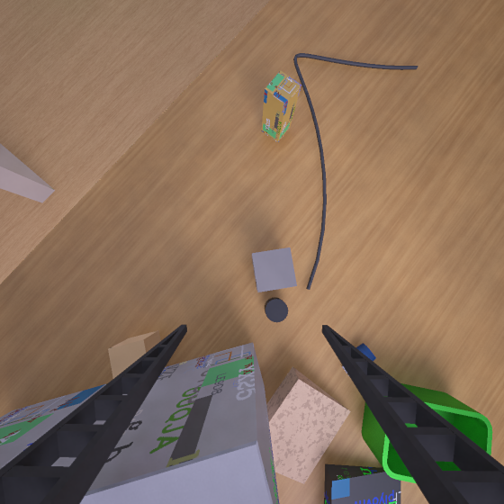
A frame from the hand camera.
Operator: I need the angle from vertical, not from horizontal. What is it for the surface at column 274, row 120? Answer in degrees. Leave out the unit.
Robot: 0
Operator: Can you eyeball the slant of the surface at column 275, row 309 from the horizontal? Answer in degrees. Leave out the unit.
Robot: 0
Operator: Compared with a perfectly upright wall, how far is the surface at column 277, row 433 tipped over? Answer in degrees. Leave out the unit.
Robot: 70
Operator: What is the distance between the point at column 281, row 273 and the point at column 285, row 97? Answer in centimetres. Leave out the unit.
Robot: 14.9
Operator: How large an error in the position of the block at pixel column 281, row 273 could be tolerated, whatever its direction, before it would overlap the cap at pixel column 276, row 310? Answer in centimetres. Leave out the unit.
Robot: 1.0
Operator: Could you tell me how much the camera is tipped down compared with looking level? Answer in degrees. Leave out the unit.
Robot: 84
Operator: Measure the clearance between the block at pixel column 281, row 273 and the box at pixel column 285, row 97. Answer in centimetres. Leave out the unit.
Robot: 12.0
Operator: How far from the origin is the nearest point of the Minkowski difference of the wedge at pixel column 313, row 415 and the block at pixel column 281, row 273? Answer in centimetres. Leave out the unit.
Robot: 7.9
